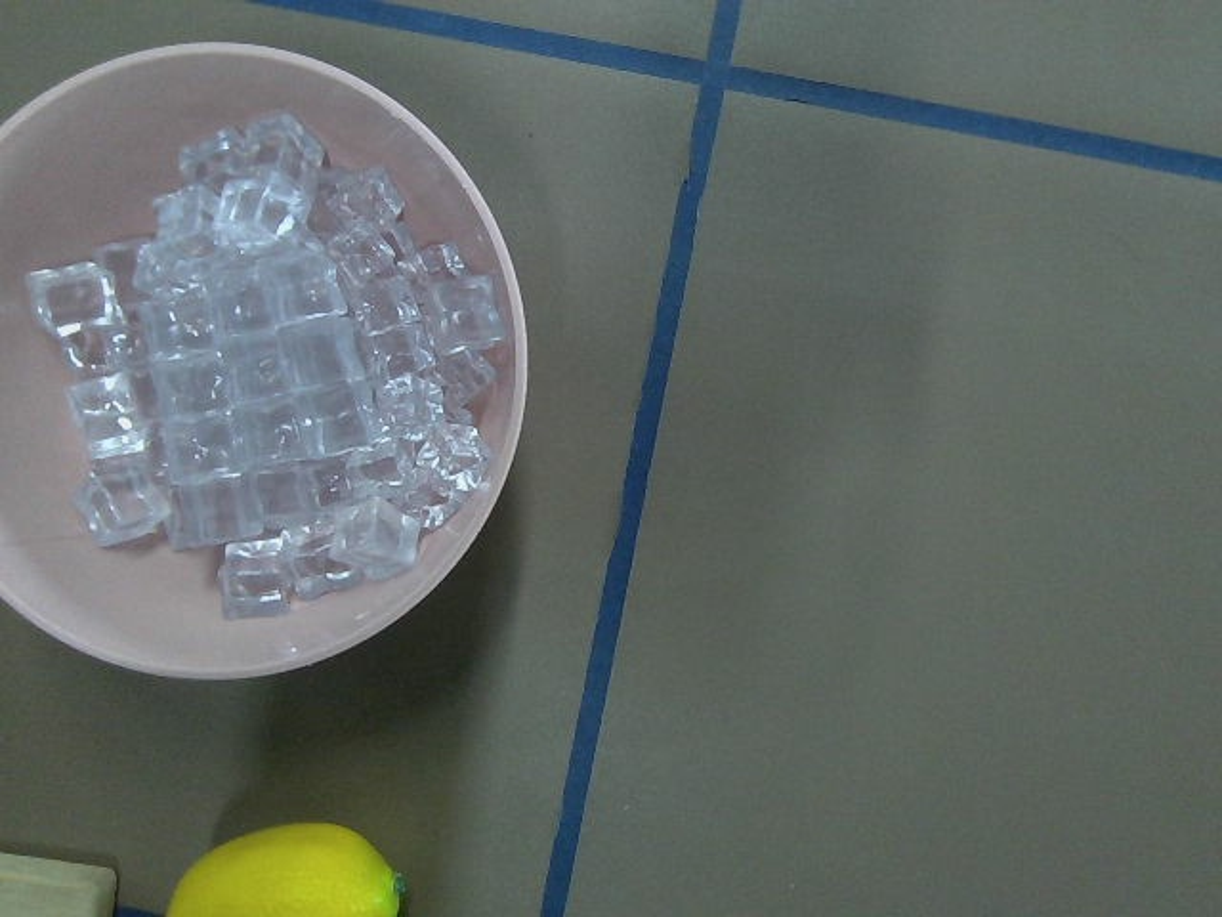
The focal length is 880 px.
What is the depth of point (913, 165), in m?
0.369
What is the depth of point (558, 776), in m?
0.376
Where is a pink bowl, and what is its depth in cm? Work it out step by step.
Pixel: (90, 148)
Edge pixels: (263, 48), (263, 673)
Size in the image = 673 - 48 = 625 px
Real size: about 19.7 cm
Distance = focal length * real size / size in the image = 880 * 19.7 / 625 = 27.7 cm
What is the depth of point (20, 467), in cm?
31.2
